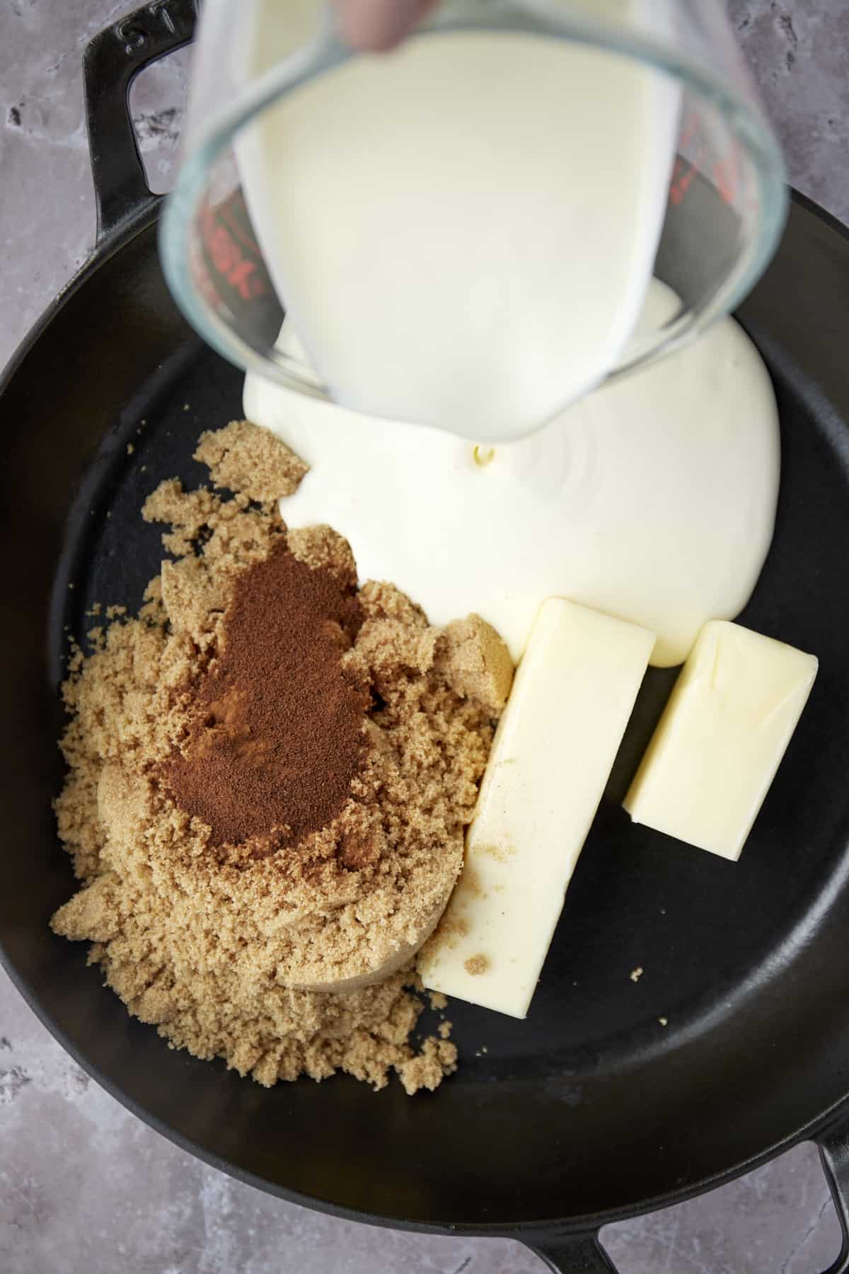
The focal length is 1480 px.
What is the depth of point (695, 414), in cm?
42.8
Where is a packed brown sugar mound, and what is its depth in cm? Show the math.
Pixel: (272, 789)
Edge pixels: (251, 427), (286, 1074)
Size in pixels = sqrt((286 - 251)^2 + (1074 - 427)^2) = 648 px
Real size: about 18.5 cm
Distance from the camera = focal length * real size / size in pixels = 1480 * 18.5 / 648 = 42.3 cm
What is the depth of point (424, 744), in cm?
41.8
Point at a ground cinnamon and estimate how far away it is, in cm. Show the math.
Pixel: (274, 708)
Edge pixels: (238, 844), (307, 566)
Size in pixels = sqrt((307 - 238)^2 + (844 - 566)^2) = 286 px
Real size: about 8.0 cm
Distance from the camera = focal length * real size / size in pixels = 1480 * 8.0 / 286 = 41.4 cm
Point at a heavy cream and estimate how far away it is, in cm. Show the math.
Pixel: (562, 496)
Edge pixels: (283, 507), (775, 488)
Size in pixels = sqrt((775 - 283)^2 + (507 - 488)^2) = 492 px
Real size: about 14.3 cm
Distance from the camera = focal length * real size / size in pixels = 1480 * 14.3 / 492 = 43.0 cm
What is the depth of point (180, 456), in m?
0.46
